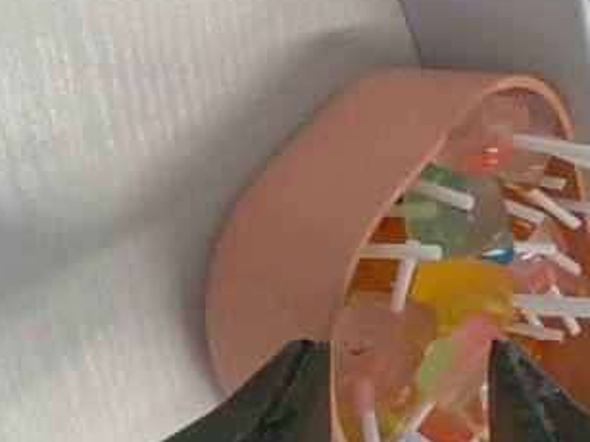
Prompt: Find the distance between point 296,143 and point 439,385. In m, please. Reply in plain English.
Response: Point 296,143 and point 439,385 are 0.063 metres apart.

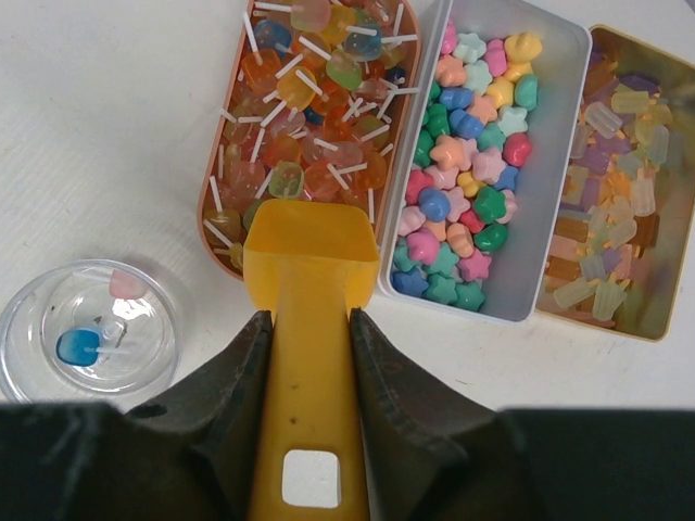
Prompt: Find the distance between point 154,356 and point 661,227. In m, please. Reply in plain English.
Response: Point 154,356 and point 661,227 are 0.366 metres apart.

